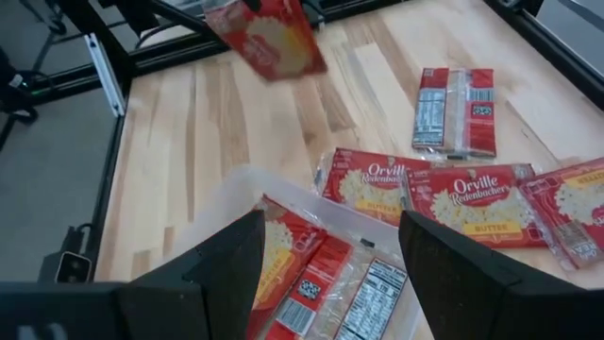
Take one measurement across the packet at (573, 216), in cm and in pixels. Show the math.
Physical size ≈ 11.1 cm
Endpoints: (560, 169), (587, 264)
Apparent size = √((587 - 560)² + (264 - 169)²) = 99 px
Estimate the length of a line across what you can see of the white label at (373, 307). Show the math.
Physical size ≈ 3.9 cm
Endpoints: (354, 298), (390, 315)
Apparent size = √((390 - 354)² + (315 - 298)²) = 40 px
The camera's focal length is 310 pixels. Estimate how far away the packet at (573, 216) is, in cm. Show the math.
Distance = focal length × physical size / apparent size = 310 × 11.1 / 99 = 34.8 cm
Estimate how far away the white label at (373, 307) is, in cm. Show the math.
Distance = focal length × physical size / apparent size = 310 × 3.9 / 40 = 30.2 cm
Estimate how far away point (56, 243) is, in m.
1.44
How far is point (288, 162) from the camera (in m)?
0.45
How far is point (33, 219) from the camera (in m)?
1.54
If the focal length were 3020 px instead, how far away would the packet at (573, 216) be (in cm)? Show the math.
Distance = focal length × physical size / apparent size = 3020 × 11.1 / 99 = 338.6 cm
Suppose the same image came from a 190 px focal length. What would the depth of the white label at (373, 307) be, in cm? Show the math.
Distance = focal length × physical size / apparent size = 190 × 3.9 / 40 = 18.5 cm
